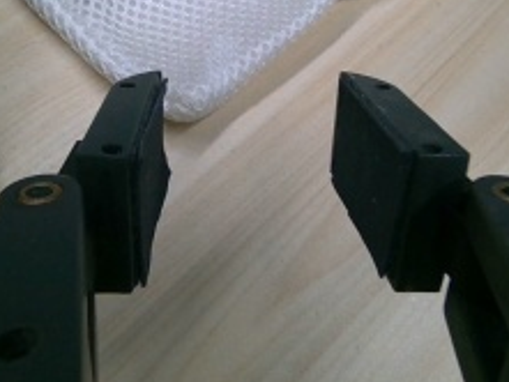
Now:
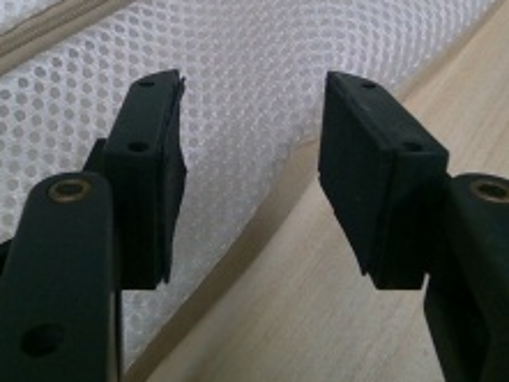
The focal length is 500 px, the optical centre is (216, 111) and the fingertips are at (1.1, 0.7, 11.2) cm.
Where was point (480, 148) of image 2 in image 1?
[479, 17]
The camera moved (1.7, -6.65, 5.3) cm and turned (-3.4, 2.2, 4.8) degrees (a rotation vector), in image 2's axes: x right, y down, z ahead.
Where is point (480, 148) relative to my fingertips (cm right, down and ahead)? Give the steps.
Match in image 1: (479, 17)
Lens distortion: small
Without the rotation = (479, 17) rotated by (3.4, -2.2, -4.8) degrees = (449, -33)
Disparity in y = -33 - 148 = -181 px
Pixels from centre = -33 - 111 = -144 px
Depth = (focal length × move down - pixels from centre × move ahead) / disparity = (500 × (-6.65) - (-144) × 5.3) / (-181) = (-3325 - (-763.2)) / (-181) = -2561.8 / (-181) = 14.2 cm
Right of the camera = (x - centre x) × depth / focal length = (480 - 216) × 14.2 / 500 = 7.5 cm
Down from the camera = (y - centre y) × depth / focal length = (148 - 111) × 14.2 / 500 = 1.1 cm
Offset = (right, down, depth) - fingertips = (7.5, 1.1, 14.2) - (1.1, 0.7, 11.2) = (6.4, 0.4, 3.0) cm
Between the fingers? no
